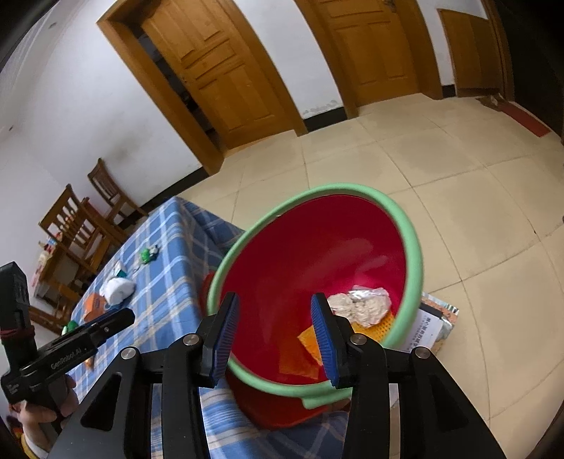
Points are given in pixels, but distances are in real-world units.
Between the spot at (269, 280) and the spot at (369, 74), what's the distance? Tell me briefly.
Estimated: 196 centimeters.

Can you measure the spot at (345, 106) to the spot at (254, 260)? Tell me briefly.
Roughly 165 centimeters in a straight line.

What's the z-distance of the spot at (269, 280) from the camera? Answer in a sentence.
The spot at (269, 280) sits about 35 centimeters away.

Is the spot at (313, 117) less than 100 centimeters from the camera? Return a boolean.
False

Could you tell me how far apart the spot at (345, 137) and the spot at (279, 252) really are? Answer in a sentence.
They're about 134 centimeters apart.

